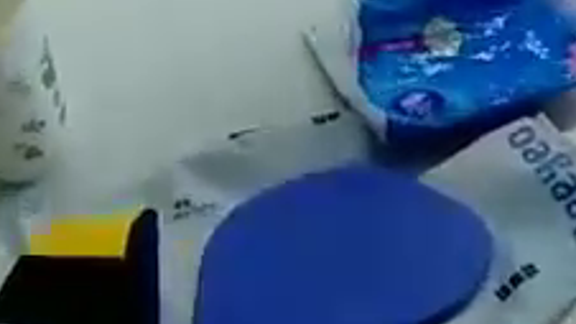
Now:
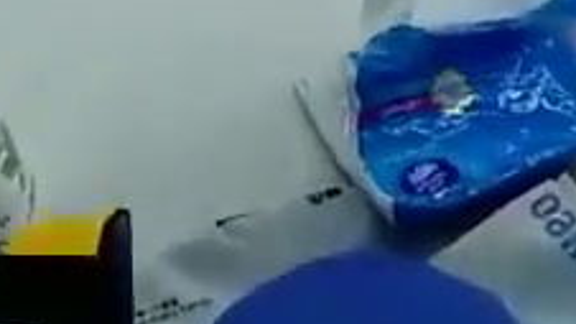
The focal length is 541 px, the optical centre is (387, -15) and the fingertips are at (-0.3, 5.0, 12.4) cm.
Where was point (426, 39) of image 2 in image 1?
out of view
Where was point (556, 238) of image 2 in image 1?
[531, 164]
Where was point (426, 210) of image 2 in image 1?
[416, 127]
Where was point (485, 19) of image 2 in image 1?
out of view
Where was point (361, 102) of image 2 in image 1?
[362, 35]
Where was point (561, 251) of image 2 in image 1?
[535, 176]
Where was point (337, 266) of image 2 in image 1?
[334, 177]
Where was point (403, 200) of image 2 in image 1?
[396, 118]
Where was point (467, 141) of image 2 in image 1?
[454, 77]
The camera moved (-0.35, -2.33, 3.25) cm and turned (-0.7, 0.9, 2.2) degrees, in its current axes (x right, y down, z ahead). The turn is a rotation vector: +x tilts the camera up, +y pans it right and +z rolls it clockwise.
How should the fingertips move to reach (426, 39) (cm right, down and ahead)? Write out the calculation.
Match in image 1: out of view, so can't triangulate
Depth: about 20.7 cm
Right of the camera = (x - centre x) * depth / focal length = (426 - 387) * 20.7 / 541 = 1.5 cm
Down from the camera = (y - centre y) * depth / focal length = (39 - (-15)) * 20.7 / 541 = 2.1 cm
Offset = (right, down, depth) - fingertips = (1.5, 2.1, 20.7) - (-0.3, 5.0, 12.4) = (1.8, -2.9, 8.3) cm
Would the fingertips close on that exact spot? no
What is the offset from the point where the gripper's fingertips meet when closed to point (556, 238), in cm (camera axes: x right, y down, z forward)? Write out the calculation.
Match in image 1: (531, 164)
Lens distortion: too large to triangulate
Depth: about 17.2 cm
Right of the camera: about 6.1 cm
Down from the camera: about 9.1 cm
Offset = (right, down, depth) - fingertips = (6.1, 9.1, 17.2) - (-0.3, 5.0, 12.4) = (6.4, 4.1, 4.8) cm
Would the fingertips close on that exact spot? no
